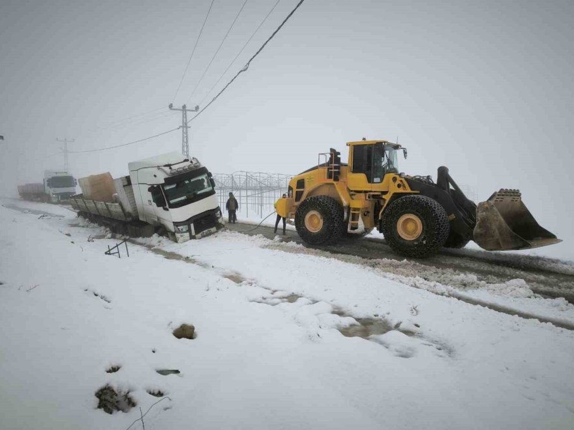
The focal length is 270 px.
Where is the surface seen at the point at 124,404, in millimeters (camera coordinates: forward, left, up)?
(2154, 1290, -1514)

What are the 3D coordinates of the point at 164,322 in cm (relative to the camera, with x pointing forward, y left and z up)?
(350, 158, -139)

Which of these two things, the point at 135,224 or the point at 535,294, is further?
the point at 135,224

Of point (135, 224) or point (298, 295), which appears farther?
point (135, 224)

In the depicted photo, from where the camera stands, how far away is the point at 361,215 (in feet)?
26.1

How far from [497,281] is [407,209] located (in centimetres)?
230

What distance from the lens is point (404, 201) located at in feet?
22.0

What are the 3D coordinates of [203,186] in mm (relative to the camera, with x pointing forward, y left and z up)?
(10612, 3276, 1108)

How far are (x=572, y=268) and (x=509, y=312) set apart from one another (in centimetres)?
318

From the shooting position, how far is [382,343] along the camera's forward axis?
3.30 m

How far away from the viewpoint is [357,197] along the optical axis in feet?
26.1

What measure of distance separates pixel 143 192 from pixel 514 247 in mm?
11762

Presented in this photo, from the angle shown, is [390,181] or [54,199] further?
[54,199]

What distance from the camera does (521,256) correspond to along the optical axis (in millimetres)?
6806

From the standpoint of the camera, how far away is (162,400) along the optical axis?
7.20 feet

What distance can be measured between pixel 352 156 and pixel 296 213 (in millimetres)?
2449

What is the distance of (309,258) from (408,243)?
8.19 feet

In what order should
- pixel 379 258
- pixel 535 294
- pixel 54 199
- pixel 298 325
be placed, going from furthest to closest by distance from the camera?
pixel 54 199
pixel 379 258
pixel 535 294
pixel 298 325

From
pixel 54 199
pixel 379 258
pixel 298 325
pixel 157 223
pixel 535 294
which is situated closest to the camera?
pixel 298 325

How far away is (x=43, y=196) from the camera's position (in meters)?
27.8

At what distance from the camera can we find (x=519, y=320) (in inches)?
147

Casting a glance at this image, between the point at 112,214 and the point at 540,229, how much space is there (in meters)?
15.0

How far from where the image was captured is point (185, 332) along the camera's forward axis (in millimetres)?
3271
